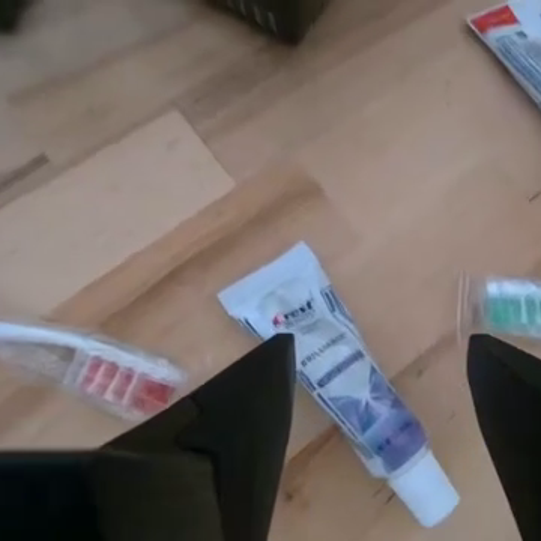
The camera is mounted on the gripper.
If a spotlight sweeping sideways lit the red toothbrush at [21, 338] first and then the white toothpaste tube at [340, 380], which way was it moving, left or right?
right

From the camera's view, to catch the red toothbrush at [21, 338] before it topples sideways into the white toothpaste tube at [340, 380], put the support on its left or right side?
right

